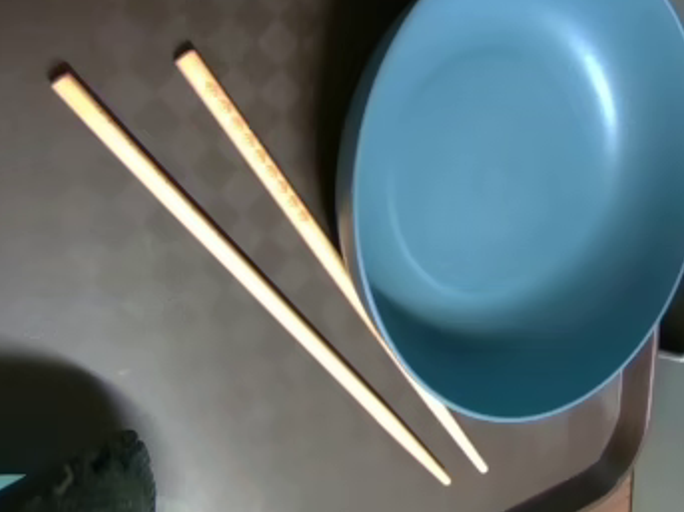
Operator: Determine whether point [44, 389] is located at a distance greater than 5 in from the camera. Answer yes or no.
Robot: Yes.
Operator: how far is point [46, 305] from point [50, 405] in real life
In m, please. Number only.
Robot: 0.034
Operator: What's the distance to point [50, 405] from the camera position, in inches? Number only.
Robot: 9.1
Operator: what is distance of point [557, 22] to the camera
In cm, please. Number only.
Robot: 28.0
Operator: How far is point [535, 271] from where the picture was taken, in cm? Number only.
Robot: 31.9
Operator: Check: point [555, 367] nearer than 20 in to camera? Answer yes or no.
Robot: Yes.
